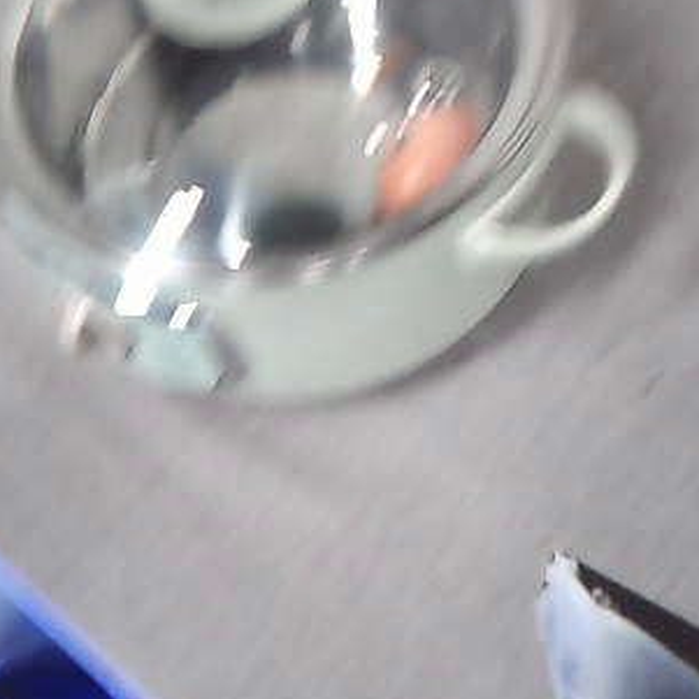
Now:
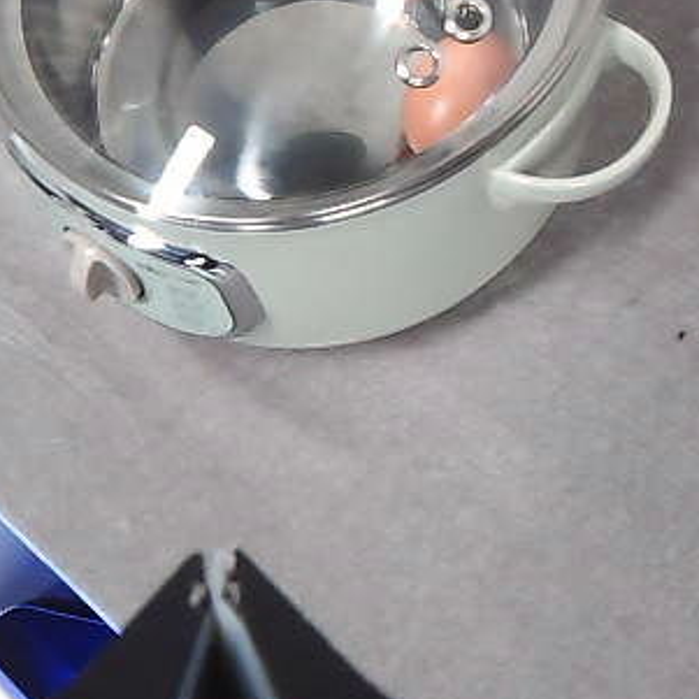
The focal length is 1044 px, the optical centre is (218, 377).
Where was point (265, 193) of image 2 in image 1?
[247, 255]
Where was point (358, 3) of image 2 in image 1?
[332, 81]
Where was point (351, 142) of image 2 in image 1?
[330, 207]
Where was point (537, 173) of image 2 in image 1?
[504, 231]
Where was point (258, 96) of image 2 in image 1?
[239, 166]
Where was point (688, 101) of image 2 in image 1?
[646, 168]
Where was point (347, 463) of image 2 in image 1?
[331, 514]
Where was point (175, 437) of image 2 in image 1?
[163, 492]
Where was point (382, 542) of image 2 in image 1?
[366, 591]
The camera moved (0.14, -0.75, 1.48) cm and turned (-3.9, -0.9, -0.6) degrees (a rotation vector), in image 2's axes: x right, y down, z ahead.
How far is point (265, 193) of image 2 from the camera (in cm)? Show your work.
Same point in image 1: (247, 255)
Lens distortion: small
Without the rotation = (247, 255) rotated by (3.9, 0.9, 0.6) degrees = (265, 183)
Shift in y = 183 - 193 = -10 px
Pixels from centre = 183 - 377 = -194 px
Depth = (focal length × move down - pixels from centre × move ahead) / shift = (1044 × (-0.75) - (-194) × 1.48) / (-10) = (-783 - (-287.12)) / (-10) = -495.88 / (-10) = 49.6 cm
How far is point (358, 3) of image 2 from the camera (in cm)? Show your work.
Same point in image 1: (332, 81)
Lens distortion: small
Without the rotation = (332, 81) rotated by (3.9, 0.9, 0.6) degrees = (355, 3)
Shift in x = 355 - 358 = -3 px, too small to triangulate
Depth ≈ 50.7 cm
